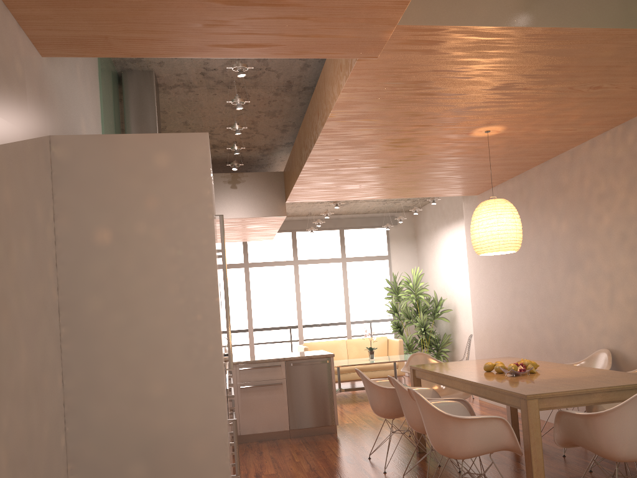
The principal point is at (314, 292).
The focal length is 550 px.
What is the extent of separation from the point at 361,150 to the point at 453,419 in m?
2.64

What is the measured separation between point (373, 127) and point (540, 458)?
2.66 metres

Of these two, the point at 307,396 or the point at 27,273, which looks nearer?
the point at 27,273

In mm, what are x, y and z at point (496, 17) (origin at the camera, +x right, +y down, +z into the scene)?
(946, -1429, 2858)

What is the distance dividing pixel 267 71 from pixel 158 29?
2.36m

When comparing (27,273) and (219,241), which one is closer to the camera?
(27,273)

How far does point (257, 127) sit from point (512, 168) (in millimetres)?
2818

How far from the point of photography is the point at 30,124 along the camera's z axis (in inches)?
89.8

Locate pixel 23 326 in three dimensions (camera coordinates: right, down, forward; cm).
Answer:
(-109, 13, 205)

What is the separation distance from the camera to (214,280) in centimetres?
261

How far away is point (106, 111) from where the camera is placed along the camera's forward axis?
384 cm

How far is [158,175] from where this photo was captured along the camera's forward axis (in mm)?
2597

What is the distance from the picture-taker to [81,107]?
3.17m

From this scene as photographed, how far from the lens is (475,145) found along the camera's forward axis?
5.02 m

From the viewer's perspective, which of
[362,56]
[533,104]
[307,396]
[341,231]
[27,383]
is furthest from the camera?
[341,231]

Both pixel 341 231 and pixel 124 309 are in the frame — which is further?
pixel 341 231

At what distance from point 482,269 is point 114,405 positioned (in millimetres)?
5843

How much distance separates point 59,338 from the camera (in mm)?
2480

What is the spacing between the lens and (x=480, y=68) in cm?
335

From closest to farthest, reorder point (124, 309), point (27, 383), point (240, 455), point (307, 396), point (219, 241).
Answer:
1. point (27, 383)
2. point (124, 309)
3. point (240, 455)
4. point (307, 396)
5. point (219, 241)

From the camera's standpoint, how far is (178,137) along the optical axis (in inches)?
103

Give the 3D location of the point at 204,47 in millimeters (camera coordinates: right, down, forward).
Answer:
(-503, -1118, 2510)

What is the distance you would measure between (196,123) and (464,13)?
345 cm
